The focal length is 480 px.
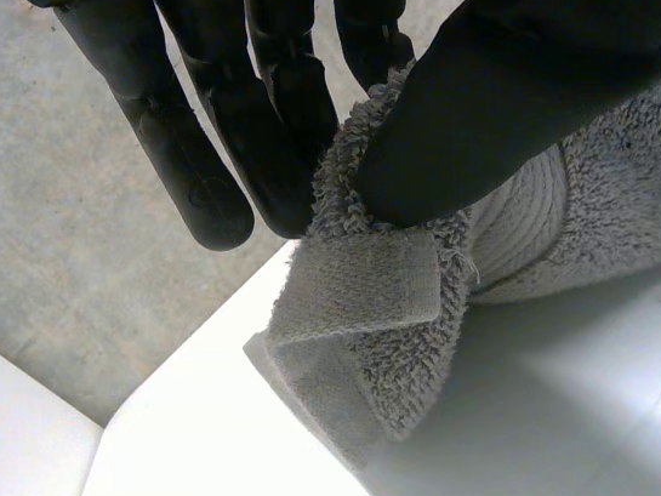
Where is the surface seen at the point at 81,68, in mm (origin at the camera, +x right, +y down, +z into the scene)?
(-293, -212, 567)

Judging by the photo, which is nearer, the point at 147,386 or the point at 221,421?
the point at 221,421

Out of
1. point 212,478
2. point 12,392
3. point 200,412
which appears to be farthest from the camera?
point 12,392

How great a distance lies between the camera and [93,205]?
0.595 metres

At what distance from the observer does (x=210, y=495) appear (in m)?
0.325

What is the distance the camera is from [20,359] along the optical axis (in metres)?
0.602

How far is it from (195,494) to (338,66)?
53.5cm

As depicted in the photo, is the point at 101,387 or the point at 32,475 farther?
the point at 101,387

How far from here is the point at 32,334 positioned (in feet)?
1.972

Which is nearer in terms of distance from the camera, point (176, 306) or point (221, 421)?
point (221, 421)

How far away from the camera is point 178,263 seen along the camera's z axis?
63.5 cm

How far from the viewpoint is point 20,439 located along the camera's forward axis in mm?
504

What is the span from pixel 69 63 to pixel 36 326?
1.055 feet

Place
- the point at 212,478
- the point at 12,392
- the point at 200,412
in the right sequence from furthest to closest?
the point at 12,392 → the point at 200,412 → the point at 212,478

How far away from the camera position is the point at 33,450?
505 mm

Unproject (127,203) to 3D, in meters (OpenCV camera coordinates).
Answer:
(-0.254, -0.057, 0.606)

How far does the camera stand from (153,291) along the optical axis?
2.073ft

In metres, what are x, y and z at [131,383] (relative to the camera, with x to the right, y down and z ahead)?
(-0.264, 0.181, 0.643)

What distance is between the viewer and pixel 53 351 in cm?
61.1

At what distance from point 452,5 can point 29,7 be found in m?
0.541

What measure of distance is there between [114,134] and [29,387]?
1.057 ft

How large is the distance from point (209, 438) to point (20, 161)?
0.409 m

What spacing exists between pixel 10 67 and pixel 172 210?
0.773ft
